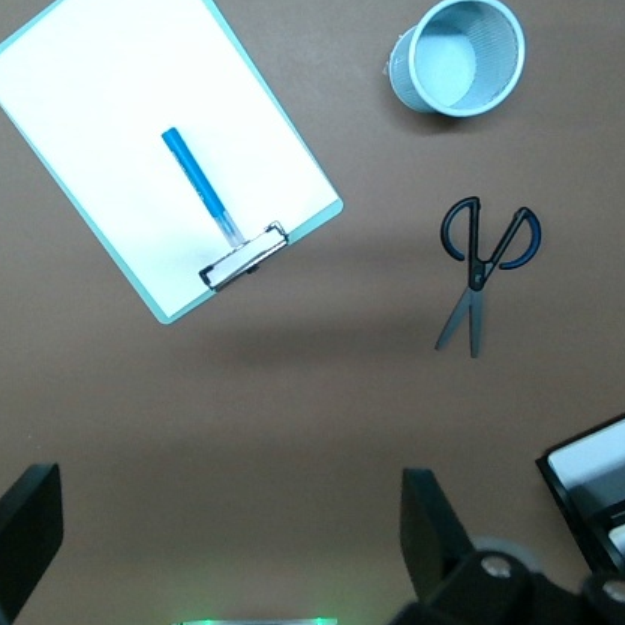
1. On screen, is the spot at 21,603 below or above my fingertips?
Below
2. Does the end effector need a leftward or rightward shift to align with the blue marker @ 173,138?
Left
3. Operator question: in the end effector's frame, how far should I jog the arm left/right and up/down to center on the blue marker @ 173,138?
Left: 81 millimetres / up: 140 millimetres
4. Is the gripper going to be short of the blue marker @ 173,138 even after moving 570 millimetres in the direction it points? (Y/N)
N
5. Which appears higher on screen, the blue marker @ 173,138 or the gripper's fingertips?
The blue marker @ 173,138
